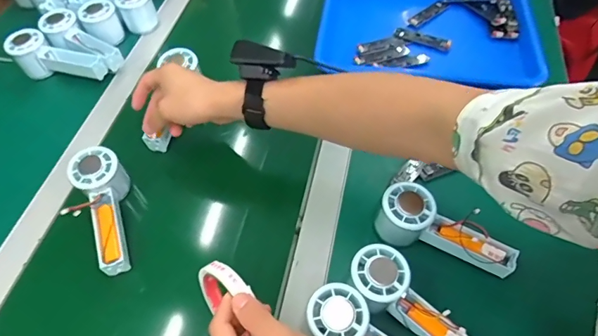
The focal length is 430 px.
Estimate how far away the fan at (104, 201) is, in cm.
51.8
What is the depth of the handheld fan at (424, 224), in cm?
47.5
